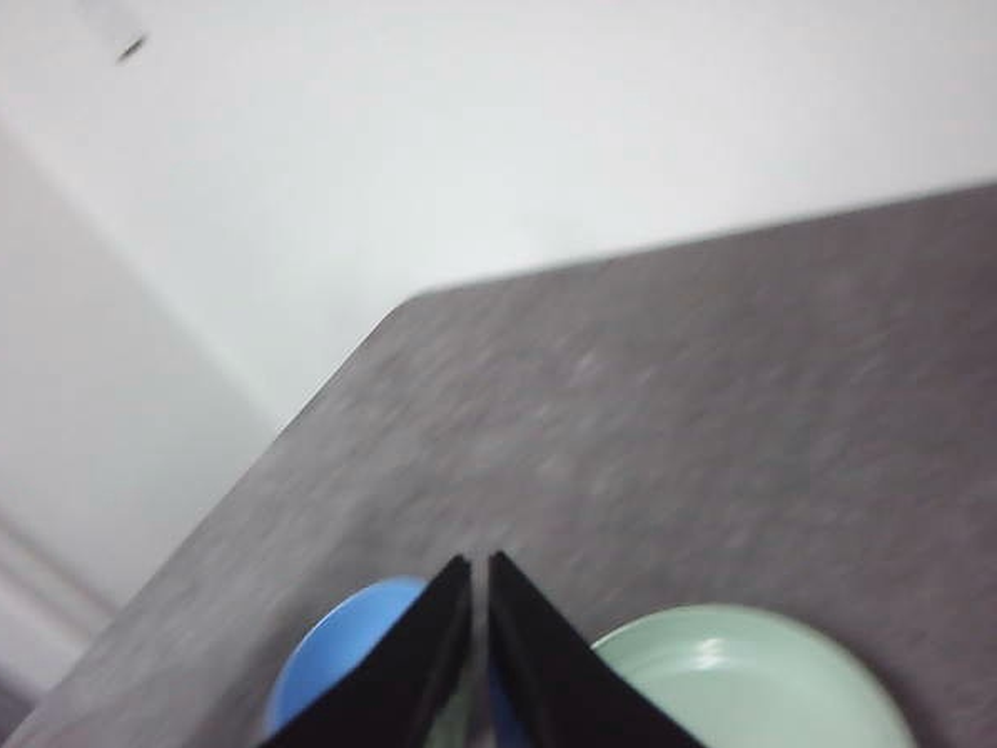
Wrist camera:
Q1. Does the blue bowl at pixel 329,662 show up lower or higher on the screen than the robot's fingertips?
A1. Lower.

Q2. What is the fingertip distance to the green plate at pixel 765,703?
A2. 0.324 meters.

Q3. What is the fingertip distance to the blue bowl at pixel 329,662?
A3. 0.446 meters.

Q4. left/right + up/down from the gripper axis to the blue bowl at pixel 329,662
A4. Left: 0.103 meters and down: 0.291 meters.

